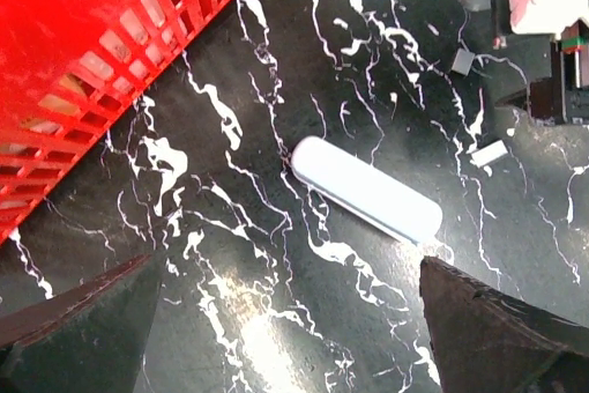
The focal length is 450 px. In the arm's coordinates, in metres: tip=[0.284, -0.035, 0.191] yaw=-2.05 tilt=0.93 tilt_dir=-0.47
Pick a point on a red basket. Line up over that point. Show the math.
Red basket: pixel (53, 22)
Spot straight below the gripper: (291, 249)
Gap right in the image ≈ -0.100 m
Gap up in the image ≈ 0.097 m
Image right, in the arm's axes = (cos(yaw), sin(yaw)) = (cos(-2.05), sin(-2.05)) = (-0.461, -0.887)
Image up, in the arm's axes = (-sin(yaw), cos(yaw)) = (0.887, -0.461)
Move = gap right × image right + gap up × image up = -0.100 × (-0.461, -0.887) + 0.097 × (0.887, -0.461) = (0.132, 0.044) m
Goal = tip + move = (0.284, -0.035) + (0.132, 0.044) = (0.416, 0.009) m
Distance to move = √(0.132² + 0.044²) = 0.139 m
Lined up before moving (within 0.02 m)? 0.139 ≥ 0.02, so no
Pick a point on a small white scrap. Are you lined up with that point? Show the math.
Small white scrap: pixel (494, 150)
Spot straight below the gripper: (291, 249)
Gap right in the image ≈ 0.149 m
Gap up in the image ≈ 0.074 m
Image right, in the arm's axes = (cos(yaw), sin(yaw)) = (cos(-2.05), sin(-2.05)) = (-0.461, -0.887)
Image up, in the arm's axes = (-sin(yaw), cos(yaw)) = (0.887, -0.461)
Move = gap right × image right + gap up × image up = 0.149 × (-0.461, -0.887) + 0.074 × (0.887, -0.461) = (-0.003, -0.166) m
Goal = tip + move = (0.284, -0.035) + (-0.003, -0.166) = (0.281, -0.201) m
Distance to move = √((-0.003)² + (-0.166)²) = 0.166 m
Lined up (within 0.02 m)? 0.166 ≥ 0.02, so no
